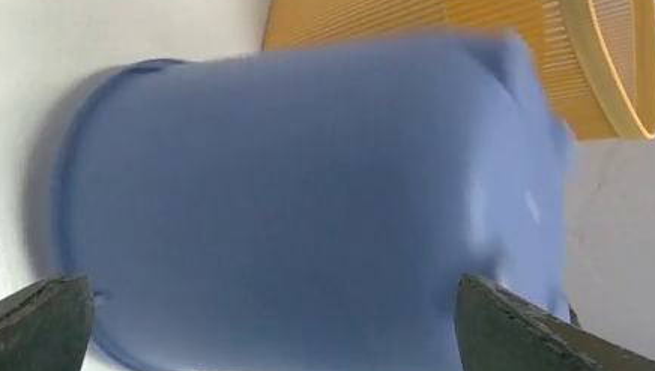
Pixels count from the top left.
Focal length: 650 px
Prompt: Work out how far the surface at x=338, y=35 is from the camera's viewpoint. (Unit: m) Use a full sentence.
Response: From the viewpoint of this photo, the surface at x=338, y=35 is 0.595 metres away.

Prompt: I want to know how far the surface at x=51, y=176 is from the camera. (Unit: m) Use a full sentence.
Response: From where the picture was taken, the surface at x=51, y=176 is about 0.439 metres away.

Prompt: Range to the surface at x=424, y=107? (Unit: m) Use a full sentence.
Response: The distance from the camera to the surface at x=424, y=107 is 0.290 metres.

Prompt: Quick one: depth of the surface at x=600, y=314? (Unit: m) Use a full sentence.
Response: The distance between the lens and the surface at x=600, y=314 is 0.849 metres.

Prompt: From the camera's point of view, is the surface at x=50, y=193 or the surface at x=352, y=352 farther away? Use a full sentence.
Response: Between the surface at x=352, y=352 and the surface at x=50, y=193, the greater distance from the camera belongs to the surface at x=50, y=193.

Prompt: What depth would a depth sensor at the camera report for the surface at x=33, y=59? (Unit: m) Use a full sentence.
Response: The camera is separated from the surface at x=33, y=59 by 0.442 metres.

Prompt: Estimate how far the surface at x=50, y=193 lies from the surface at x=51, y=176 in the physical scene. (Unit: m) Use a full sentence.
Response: The 3D distance between the surface at x=51, y=176 and the surface at x=50, y=193 comes to 0.022 metres.

